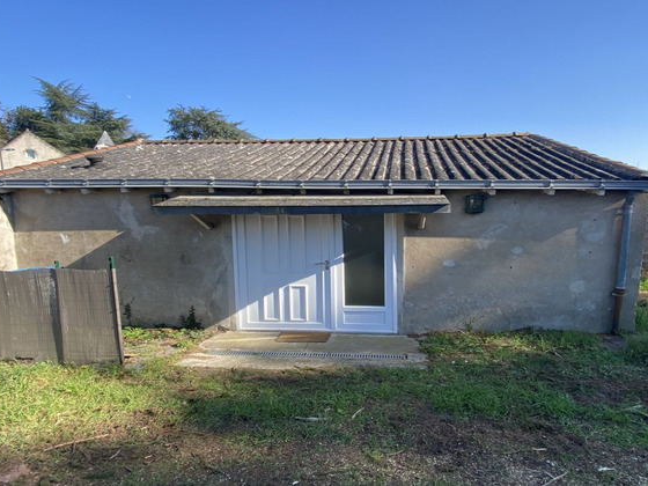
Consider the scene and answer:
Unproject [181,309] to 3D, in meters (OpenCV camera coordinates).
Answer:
(-2.51, 1.19, 6.86)

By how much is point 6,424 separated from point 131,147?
285 inches

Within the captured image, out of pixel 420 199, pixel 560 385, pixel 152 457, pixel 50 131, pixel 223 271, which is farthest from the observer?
pixel 50 131

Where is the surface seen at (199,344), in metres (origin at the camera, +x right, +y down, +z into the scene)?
(-1.97, 1.63, 6.18)

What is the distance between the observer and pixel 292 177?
20.7 feet

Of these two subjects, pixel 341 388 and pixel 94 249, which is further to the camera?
pixel 94 249

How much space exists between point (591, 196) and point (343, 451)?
5.25 m

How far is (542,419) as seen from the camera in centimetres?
349

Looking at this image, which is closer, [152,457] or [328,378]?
[152,457]

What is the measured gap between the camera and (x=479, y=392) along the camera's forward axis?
4.01m

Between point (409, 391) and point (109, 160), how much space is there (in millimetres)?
7501

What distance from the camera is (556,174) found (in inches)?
215

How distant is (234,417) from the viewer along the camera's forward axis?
3849 mm

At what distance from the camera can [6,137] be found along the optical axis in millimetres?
35801

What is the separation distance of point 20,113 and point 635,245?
4593 cm

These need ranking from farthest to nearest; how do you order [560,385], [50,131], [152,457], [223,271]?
[50,131]
[223,271]
[560,385]
[152,457]

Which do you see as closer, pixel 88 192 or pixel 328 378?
pixel 328 378

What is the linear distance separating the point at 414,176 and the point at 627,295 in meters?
3.92

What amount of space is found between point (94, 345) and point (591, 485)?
18.7 ft

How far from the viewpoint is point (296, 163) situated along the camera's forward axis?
7508mm

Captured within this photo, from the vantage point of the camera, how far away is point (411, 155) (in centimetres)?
760

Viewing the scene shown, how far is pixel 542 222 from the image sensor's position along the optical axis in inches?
219

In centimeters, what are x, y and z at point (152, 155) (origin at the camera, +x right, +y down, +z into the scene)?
(-381, -197, 872)
